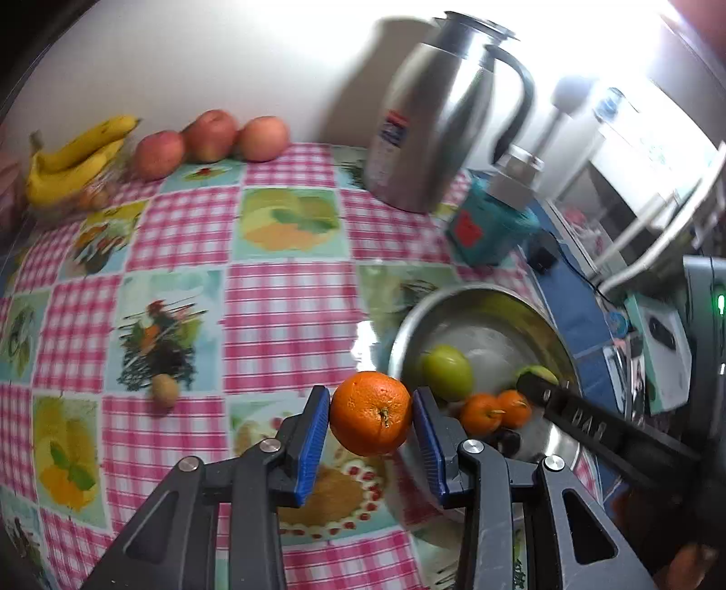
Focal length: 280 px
### Depth-wise, how much farther is point (518, 366) than point (370, 507)? Tell me briefly.
Along the optical axis, point (518, 366) is offset behind point (370, 507) by 3.7 inches.

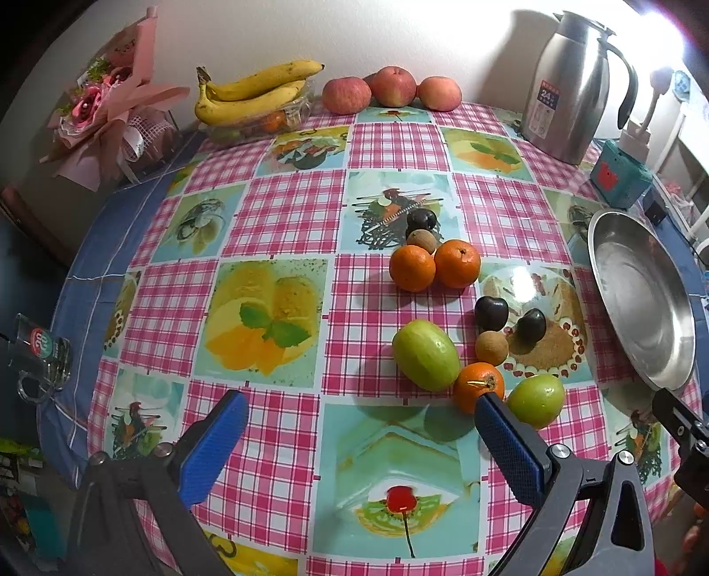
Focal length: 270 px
### Depth-wise, how much farther is point (203, 222) than point (459, 527)? Tell me briefly.
Along the optical axis, point (203, 222) is offset behind point (459, 527) by 5.8 inches.

